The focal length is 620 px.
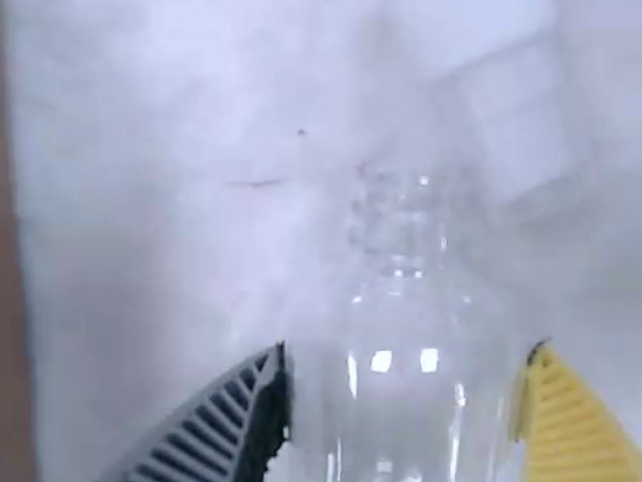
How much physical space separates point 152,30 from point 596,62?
0.293 feet

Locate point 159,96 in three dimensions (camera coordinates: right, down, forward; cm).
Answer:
(-3.5, -3.1, 13.5)

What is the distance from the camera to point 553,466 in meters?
0.090

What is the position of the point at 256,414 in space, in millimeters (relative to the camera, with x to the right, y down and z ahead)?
(-11, 30, 107)

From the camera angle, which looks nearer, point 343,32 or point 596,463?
point 596,463

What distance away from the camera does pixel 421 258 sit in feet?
0.424

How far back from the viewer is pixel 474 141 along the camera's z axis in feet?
0.429

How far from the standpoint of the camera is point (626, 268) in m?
0.137

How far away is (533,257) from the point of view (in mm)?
138

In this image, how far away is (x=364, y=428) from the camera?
0.439 feet

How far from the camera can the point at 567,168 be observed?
0.130 metres

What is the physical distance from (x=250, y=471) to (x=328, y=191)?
0.065 metres

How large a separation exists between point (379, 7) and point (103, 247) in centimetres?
8.4

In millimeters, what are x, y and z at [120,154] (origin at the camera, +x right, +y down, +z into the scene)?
(-45, -19, 141)

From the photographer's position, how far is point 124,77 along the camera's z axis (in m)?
0.135

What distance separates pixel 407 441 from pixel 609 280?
59mm

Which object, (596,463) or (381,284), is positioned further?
(381,284)

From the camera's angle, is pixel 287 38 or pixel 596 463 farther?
pixel 287 38

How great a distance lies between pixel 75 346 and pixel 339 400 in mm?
74

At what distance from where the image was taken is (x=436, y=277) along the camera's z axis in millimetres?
130

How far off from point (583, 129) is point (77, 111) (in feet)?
0.353
